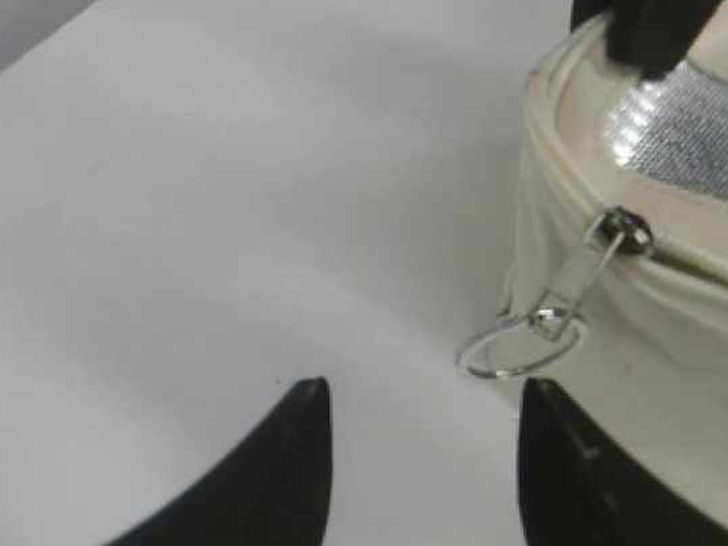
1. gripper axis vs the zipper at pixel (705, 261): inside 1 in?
No.
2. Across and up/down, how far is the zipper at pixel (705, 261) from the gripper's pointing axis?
2.1 in to the right, 1.1 in up.
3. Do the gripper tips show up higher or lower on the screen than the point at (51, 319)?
Lower.
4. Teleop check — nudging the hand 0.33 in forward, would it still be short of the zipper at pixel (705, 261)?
Yes.
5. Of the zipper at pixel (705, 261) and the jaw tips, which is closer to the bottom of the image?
The jaw tips.
